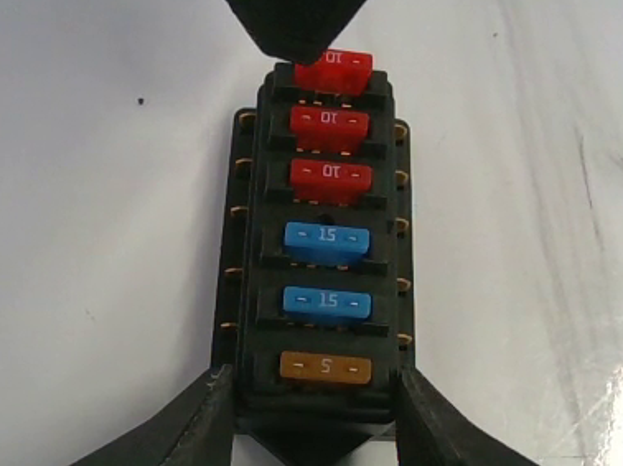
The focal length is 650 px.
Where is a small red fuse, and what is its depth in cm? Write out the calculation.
Position in the image: (341, 71)
Edge pixels: (296, 67), (370, 75)
Apparent span = sqrt((370 - 296)**2 + (75 - 67)**2) = 74 px
Real span ~ 1.9 cm
Distance = focal length * real span / apparent span = 650 * 1.9 / 74 = 16.7 cm
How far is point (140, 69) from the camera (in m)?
0.198
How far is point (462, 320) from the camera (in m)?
0.176
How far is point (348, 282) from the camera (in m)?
0.152
